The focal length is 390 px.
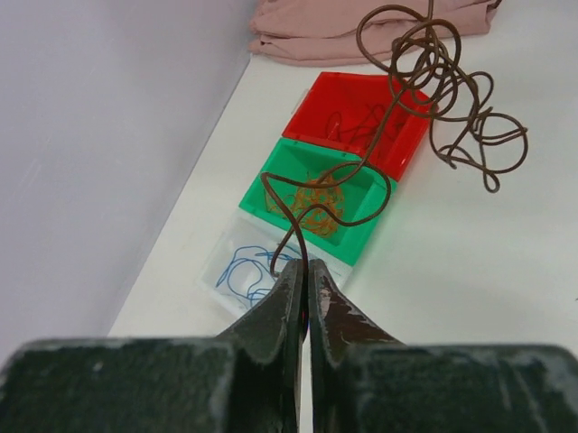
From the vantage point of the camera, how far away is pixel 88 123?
0.677m

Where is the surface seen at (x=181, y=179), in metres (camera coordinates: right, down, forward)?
(-0.220, -0.078, 0.824)

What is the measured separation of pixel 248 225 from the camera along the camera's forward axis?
553mm

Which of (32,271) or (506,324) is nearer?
(506,324)

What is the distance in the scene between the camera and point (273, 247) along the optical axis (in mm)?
574

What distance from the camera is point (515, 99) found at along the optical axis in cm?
47.0

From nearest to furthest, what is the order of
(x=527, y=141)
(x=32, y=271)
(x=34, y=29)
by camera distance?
(x=527, y=141) → (x=34, y=29) → (x=32, y=271)

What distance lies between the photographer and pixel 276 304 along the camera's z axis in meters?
0.098

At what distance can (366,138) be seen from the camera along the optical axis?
57.7 cm

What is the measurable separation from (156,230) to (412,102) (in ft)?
1.795

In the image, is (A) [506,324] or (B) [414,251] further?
(B) [414,251]

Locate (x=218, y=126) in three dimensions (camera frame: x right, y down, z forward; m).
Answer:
(-0.147, -0.188, 0.826)

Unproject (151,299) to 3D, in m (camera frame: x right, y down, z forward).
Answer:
(-0.242, 0.148, 0.703)

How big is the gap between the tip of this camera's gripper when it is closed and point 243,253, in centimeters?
42.2

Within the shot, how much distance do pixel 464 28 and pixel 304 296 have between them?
22.89 inches

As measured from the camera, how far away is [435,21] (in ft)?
1.840

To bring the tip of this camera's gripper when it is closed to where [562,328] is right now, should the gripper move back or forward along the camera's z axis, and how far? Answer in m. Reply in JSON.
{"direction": "forward", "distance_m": 0.197}

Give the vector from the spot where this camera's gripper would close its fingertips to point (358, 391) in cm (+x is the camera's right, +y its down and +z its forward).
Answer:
(-0.1, -0.5, -11.7)

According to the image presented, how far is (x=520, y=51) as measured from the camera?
1.622ft

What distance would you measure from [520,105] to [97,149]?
65.8cm

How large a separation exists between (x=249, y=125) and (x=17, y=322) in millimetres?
511

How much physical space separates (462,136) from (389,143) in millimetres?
95

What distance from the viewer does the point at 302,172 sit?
0.599 metres

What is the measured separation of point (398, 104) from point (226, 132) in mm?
391

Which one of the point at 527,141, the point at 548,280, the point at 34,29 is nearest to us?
the point at 548,280

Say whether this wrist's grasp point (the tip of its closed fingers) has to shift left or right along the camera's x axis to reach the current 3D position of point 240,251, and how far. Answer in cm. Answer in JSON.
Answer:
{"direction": "left", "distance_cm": 7.5}

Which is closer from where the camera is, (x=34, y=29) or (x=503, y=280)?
(x=503, y=280)
